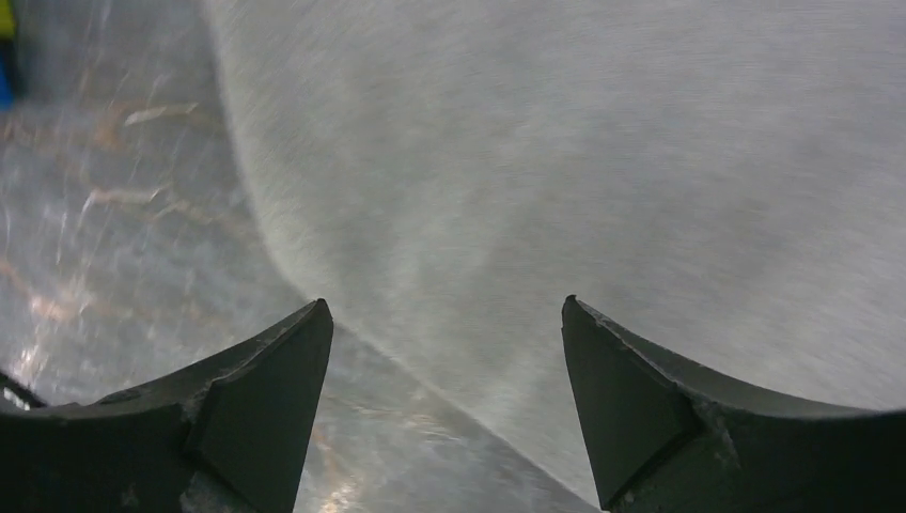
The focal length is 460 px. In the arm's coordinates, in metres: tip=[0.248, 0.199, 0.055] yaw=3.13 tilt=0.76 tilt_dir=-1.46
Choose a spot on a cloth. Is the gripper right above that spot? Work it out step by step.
Cloth: at (634, 154)
Going straight down, the gripper lands at: (459, 283)
Offset right in the picture ≈ 0.067 m
Offset up in the picture ≈ 0.053 m
Picture right, in the arm's axes = (cos(yaw), sin(yaw)) = (cos(3.13), sin(3.13)) = (-1.000, 0.012)
Picture up, in the arm's axes = (-sin(yaw), cos(yaw)) = (-0.012, -1.000)
Move = offset right × picture right + offset up × picture up = 0.067 × (-1.000, 0.012) + 0.053 × (-0.012, -1.000) = (-0.068, -0.052) m
Goal = tip + move = (0.248, 0.199) + (-0.068, -0.052) = (0.180, 0.147) m
Distance to move = √((-0.068)² + (-0.052)²) = 0.086 m
Lined up (within 0.02 m)? 0.086 ≥ 0.02, so no
